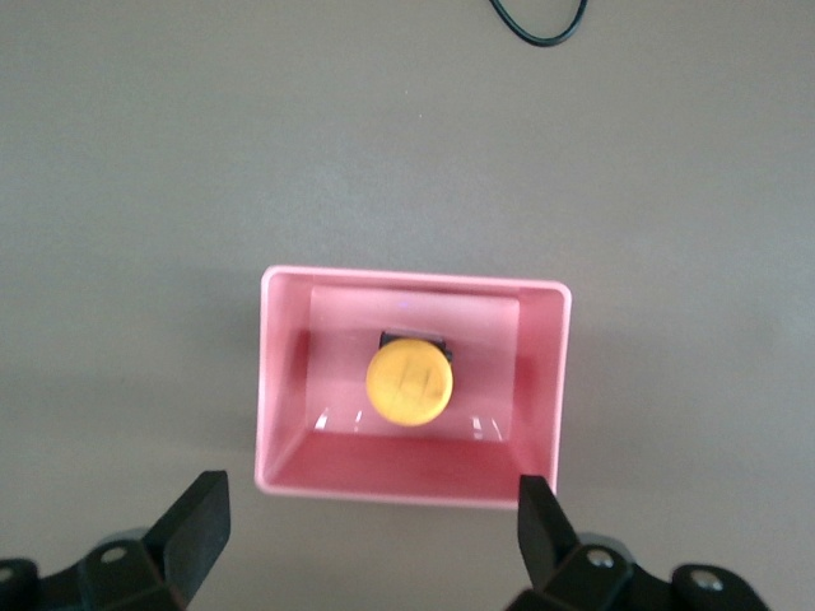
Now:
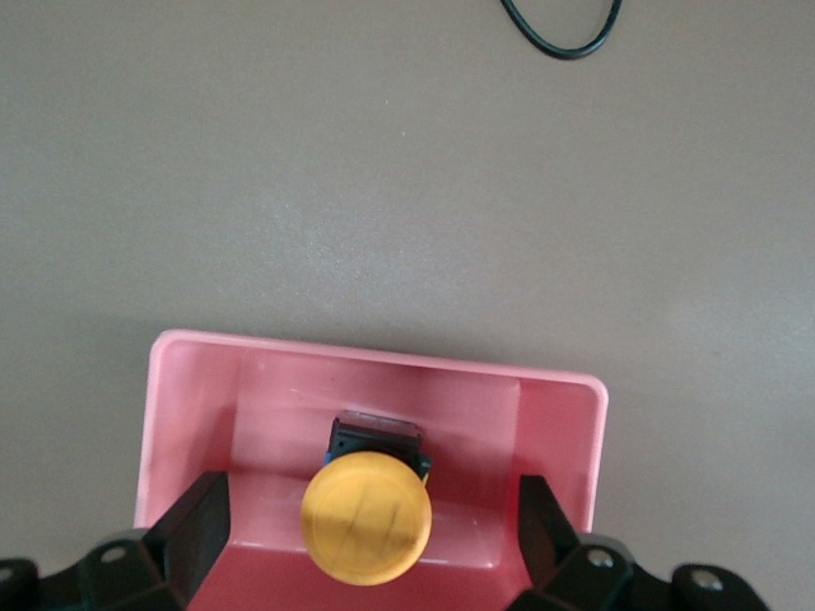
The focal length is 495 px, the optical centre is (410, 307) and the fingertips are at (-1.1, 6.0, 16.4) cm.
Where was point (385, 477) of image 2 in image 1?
[420, 352]
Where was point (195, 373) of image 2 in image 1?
[286, 298]
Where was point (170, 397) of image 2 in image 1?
[274, 313]
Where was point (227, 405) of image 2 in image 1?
[304, 326]
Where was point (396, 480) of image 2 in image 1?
[428, 354]
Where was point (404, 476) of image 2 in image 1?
[433, 352]
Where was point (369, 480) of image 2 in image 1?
[410, 355]
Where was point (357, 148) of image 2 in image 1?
[385, 130]
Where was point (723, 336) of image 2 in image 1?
[680, 259]
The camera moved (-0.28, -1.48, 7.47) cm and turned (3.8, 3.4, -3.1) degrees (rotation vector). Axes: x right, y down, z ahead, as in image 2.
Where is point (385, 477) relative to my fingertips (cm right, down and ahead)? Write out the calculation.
Match in image 1: (420, 352)
Lens distortion: small
With the camera's turn undone = (420, 352) rotated by (-3.8, -3.4, 3.1) degrees = (387, 385)
Disparity in y = 385 - 477 = -92 px
Pixels from centre = 385 - 307 = 78 px
Depth = (focal length * move down - pixels from centre * move ahead) / disparity = (495 * (-1.48) - 78 * 7.47) / (-92) = (-732.6 - 582.66) / (-92) = -1315.26 / (-92) = 14.3 cm
Right of the camera = (x - centre x) * depth / focal length = (385 - 410) * 14.3 / 495 = -0.7 cm
Down from the camera = (y - centre y) * depth / focal length = (477 - 307) * 14.3 / 495 = 4.9 cm
From the fingertips = (right, down, depth) - fingertips = (-0.7, 4.9, 14.3) - (-1.1, 6.0, 16.4) = (0.4, -1.1, -2.1) cm
Would the fingertips close on that exact spot? maybe
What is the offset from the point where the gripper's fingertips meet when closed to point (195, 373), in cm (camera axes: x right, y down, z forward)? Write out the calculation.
Match in image 1: (286, 298)
Lens distortion: small
With the camera's turn undone = (286, 298) rotated by (-3.8, -3.4, 3.1) degrees = (254, 323)
Disparity in x = 254 - 195 = 59 px
Pixels from centre = 254 - 410 = -156 px
Depth = (focal length * move right - pixels from centre * move ahead) / disparity = (495 * (-0.28) - (-156) * 7.47) / 59 = (-138.6 - (-1165.32)) / 59 = 1026.72 / 59 = 17.4 cm
Right of the camera = (x - centre x) * depth / focal length = (195 - 410) * 17.4 / 495 = -7.6 cm
Down from the camera = (y - centre y) * depth / focal length = (373 - 307) * 17.4 / 495 = 2.3 cm
From the fingertips = (right, down, depth) - fingertips = (-7.6, 2.3, 17.4) - (-1.1, 6.0, 16.4) = (-6.5, -3.7, 1.0) cm
Would the fingertips close on that exact spot? no
